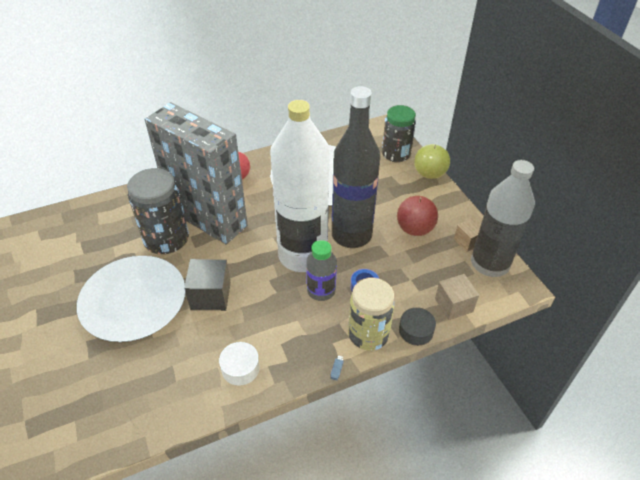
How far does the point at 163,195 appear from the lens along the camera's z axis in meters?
0.937

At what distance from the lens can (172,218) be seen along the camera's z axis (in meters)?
0.977

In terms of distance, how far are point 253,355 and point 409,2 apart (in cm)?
272.9

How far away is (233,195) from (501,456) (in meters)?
0.985

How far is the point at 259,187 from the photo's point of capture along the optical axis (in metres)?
1.151

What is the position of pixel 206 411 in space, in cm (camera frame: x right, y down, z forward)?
(-16.3, 24.6, 83.3)

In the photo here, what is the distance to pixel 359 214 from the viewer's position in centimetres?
98.1

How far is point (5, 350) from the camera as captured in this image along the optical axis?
900 millimetres

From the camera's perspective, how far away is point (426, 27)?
2927mm

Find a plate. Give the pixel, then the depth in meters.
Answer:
[130,298], 0.963 meters

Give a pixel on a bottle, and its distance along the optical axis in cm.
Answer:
(321, 271), 90.9 cm

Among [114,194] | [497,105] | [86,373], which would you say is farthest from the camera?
[497,105]

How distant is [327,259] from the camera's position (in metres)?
0.906

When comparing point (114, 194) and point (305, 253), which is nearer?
point (305, 253)

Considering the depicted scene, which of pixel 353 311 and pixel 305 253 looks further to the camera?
pixel 305 253

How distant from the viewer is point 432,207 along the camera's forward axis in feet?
3.366

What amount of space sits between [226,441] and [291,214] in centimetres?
82.6

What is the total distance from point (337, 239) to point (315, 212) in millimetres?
148

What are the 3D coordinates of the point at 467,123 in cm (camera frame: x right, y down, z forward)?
(35.0, -27.7, 138.0)
